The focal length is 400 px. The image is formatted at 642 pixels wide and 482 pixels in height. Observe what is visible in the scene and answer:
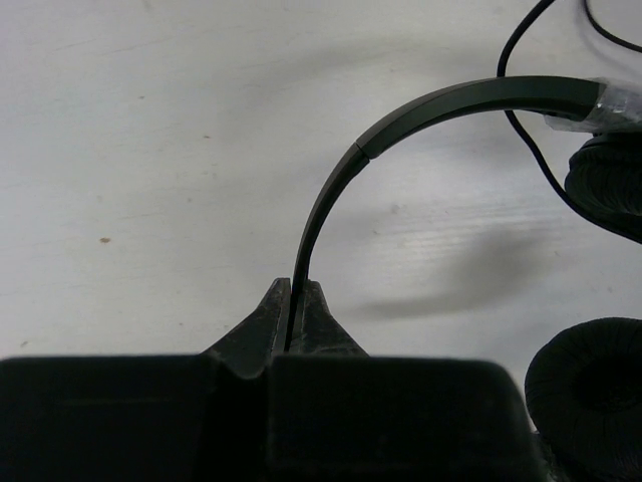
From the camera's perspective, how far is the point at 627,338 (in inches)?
6.07

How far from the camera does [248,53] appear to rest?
0.23 meters

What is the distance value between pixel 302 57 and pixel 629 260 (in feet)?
0.75

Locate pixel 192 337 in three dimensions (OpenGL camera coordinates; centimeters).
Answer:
(-9.0, -6.9, -29.1)

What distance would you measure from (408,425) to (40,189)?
0.32m

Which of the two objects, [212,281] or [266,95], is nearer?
[266,95]

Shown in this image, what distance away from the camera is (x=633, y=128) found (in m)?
0.10

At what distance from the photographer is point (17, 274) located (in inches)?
11.73

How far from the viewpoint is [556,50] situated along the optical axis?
0.693 ft

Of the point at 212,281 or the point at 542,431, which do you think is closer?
the point at 542,431

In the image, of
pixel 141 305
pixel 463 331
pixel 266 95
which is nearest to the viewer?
pixel 266 95

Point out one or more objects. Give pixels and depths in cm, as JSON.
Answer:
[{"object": "headband", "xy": [331, 191], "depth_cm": 11.5}]

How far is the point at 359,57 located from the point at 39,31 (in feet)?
0.67

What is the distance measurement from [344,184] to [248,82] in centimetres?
15.5

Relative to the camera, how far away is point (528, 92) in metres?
0.10

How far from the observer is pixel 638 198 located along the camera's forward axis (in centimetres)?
11.1

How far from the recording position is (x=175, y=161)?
257 millimetres

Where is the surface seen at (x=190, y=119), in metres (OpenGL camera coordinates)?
(-0.078, 0.079, -0.249)
